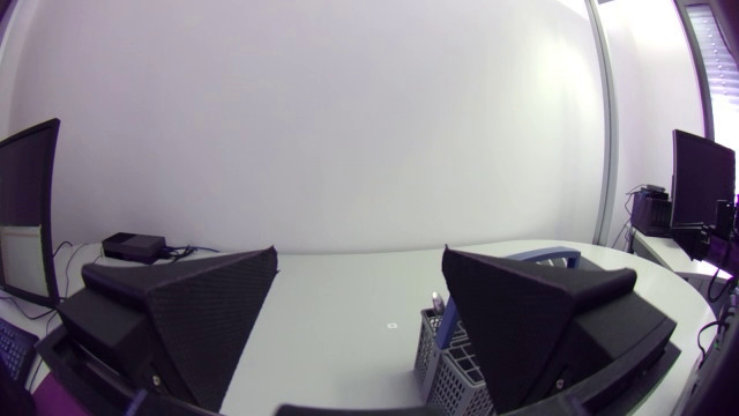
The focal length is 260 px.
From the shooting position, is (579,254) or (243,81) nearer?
(579,254)

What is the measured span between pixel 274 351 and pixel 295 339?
0.049 meters

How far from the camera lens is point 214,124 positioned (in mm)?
698

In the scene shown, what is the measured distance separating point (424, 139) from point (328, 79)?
347 millimetres

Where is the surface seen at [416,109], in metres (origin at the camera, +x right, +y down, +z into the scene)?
(0.179, -0.246, 0.774)

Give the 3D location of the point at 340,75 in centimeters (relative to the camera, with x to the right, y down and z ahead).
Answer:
(-5.5, -33.6, 72.7)

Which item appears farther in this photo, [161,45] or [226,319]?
[161,45]

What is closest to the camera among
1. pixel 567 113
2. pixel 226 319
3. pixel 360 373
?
pixel 226 319

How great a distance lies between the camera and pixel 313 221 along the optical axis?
786 millimetres

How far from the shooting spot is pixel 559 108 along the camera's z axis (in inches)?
33.59

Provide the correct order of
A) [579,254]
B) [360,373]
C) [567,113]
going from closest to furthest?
[579,254] < [360,373] < [567,113]

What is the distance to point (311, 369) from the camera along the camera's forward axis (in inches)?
12.91

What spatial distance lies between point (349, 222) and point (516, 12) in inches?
42.89

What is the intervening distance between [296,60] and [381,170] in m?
0.425

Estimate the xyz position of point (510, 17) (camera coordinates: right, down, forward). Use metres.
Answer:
(0.618, -0.692, 0.761)

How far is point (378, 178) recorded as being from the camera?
2.599ft

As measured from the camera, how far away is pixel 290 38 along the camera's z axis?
2.253ft

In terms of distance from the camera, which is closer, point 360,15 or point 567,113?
point 360,15

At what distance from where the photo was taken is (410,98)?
0.766 meters

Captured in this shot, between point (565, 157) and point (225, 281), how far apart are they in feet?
4.185

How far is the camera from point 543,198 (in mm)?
901

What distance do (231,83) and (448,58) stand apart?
0.700 m

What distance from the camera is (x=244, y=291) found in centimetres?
7.4
